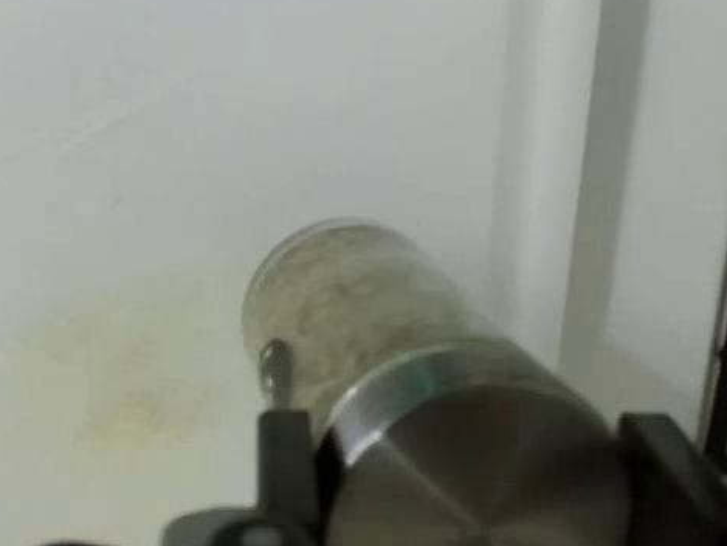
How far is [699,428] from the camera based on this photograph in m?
0.377

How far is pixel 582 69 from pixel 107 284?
0.125 metres

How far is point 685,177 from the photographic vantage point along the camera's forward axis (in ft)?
1.108

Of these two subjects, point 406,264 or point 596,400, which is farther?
point 596,400

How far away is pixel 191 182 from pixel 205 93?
0.84 inches

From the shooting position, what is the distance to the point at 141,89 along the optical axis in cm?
26.1

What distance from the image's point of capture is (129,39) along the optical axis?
10.12 inches

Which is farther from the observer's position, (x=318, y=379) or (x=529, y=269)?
(x=529, y=269)

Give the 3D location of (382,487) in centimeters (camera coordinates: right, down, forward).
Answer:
(0.2, 2.9, 15.4)

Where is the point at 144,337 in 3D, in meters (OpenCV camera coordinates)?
(-0.056, 0.016, 0.284)

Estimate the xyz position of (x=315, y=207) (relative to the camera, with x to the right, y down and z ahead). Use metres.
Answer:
(-0.012, -0.016, 0.279)

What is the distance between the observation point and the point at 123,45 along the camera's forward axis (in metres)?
0.257

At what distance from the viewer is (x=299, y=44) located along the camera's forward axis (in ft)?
0.868

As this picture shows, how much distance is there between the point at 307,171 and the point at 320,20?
0.115ft

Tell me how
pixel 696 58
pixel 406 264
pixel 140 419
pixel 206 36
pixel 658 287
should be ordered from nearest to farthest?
1. pixel 406 264
2. pixel 206 36
3. pixel 140 419
4. pixel 696 58
5. pixel 658 287

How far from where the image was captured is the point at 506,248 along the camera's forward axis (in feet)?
0.964

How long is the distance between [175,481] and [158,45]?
116 millimetres

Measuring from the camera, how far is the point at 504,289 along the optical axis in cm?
29.8

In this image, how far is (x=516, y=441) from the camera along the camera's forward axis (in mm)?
157

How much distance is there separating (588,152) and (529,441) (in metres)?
0.187

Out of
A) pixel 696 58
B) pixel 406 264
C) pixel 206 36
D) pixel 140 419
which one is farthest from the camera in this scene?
pixel 696 58

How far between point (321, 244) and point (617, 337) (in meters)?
0.134

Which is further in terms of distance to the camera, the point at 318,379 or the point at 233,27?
the point at 233,27
